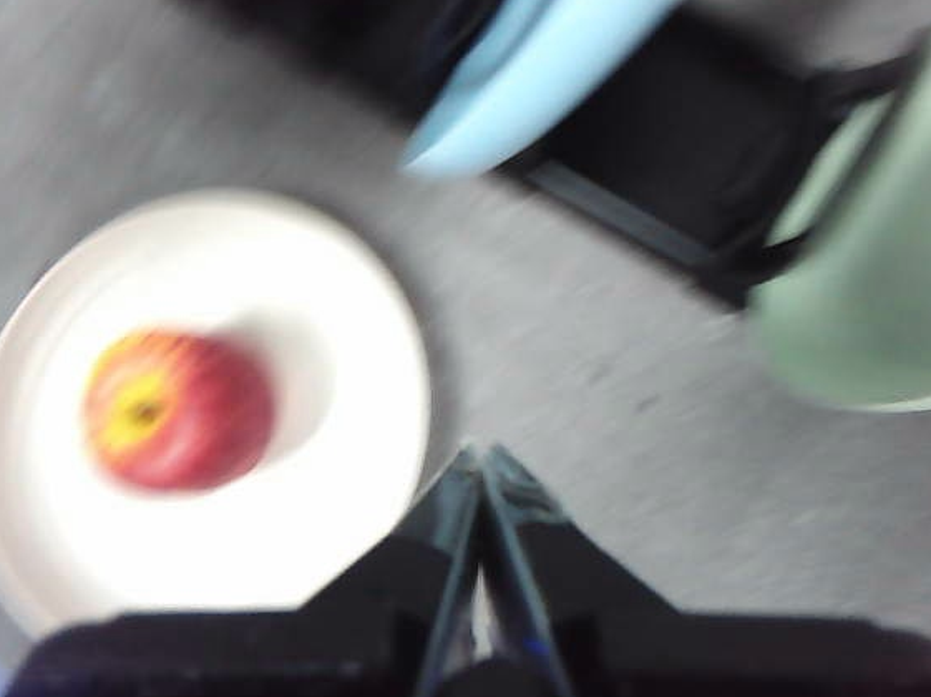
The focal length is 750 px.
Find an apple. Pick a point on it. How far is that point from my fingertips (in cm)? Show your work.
Where the fingertips would meet: pixel (482, 465), depth ~ 13.4 cm
Apple: pixel (180, 405), depth ~ 28.1 cm
Ahead = object depth - fingertip depth = 28.1 - 13.4 = 14.7 cm
Right of the fingertips ~ -11.3 cm
Down from the fingertips ~ 0.6 cm
Distance = sqrt(ahead**2 + right**2 + down**2) = sqrt(14.7**2 + (-11.3)**2 + 0.6**2) = 18.6 cm
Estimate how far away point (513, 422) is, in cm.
33.7
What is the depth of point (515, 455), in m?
0.334
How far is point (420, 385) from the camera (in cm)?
32.0
